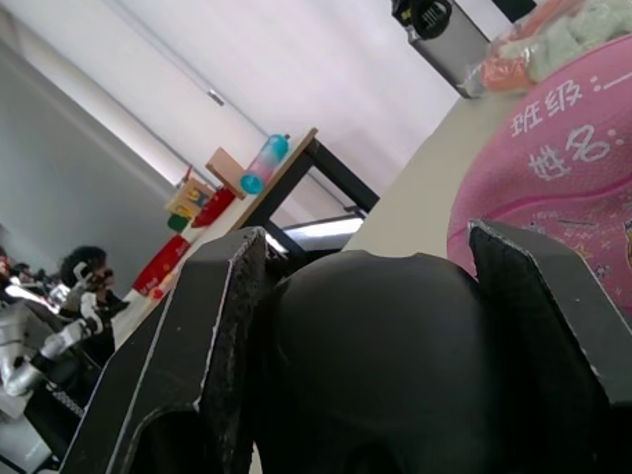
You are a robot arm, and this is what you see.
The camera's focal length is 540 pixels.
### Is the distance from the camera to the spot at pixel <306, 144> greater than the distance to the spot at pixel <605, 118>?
Yes.

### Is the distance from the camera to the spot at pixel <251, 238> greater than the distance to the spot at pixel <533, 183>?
No.

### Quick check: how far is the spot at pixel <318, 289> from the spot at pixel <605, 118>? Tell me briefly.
Looks like 15 cm.

